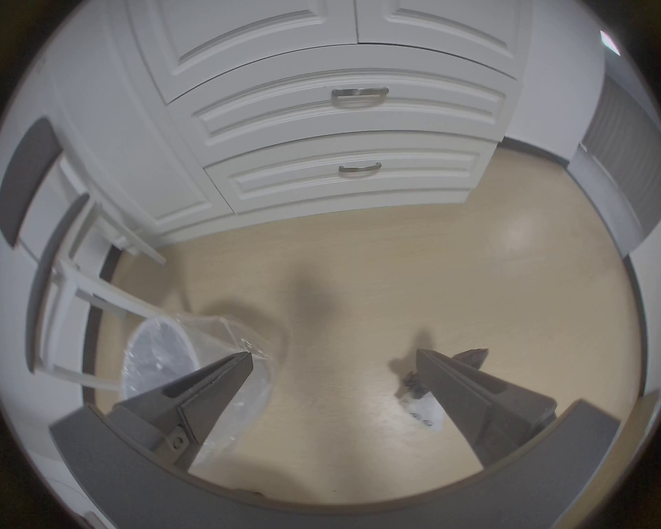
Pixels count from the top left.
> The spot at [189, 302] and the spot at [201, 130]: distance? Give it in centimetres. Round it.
Straight line: 50 centimeters.
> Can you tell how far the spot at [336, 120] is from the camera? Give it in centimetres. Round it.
Maybe 31 centimeters.
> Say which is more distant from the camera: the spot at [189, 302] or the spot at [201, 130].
The spot at [189, 302].
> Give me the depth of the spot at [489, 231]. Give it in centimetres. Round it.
That's 48 centimeters.
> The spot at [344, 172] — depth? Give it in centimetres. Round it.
Close to 43 centimeters.
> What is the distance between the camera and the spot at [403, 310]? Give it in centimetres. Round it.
41 centimeters, roughly.
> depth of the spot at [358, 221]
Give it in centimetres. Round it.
I'd estimate 55 centimeters.
